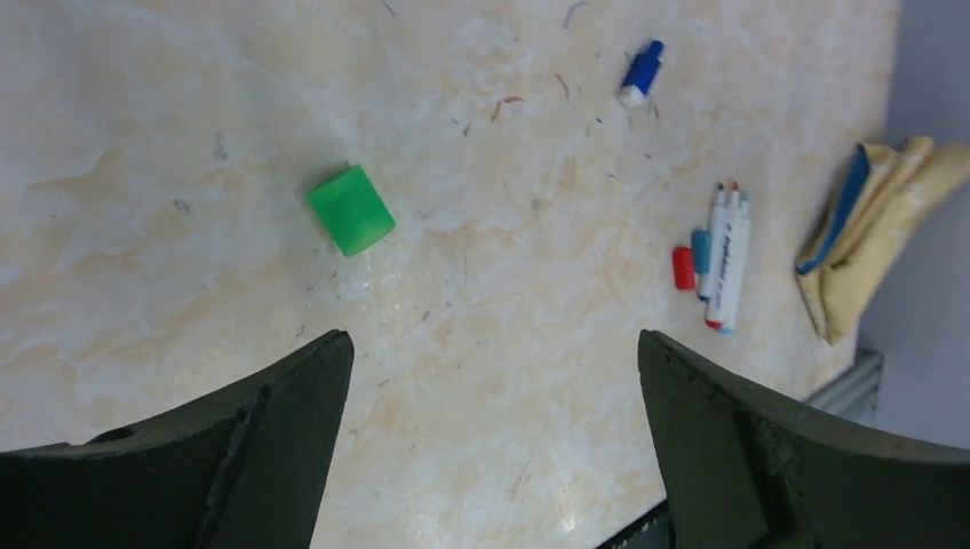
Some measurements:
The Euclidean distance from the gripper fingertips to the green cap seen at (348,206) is 0.092 m.
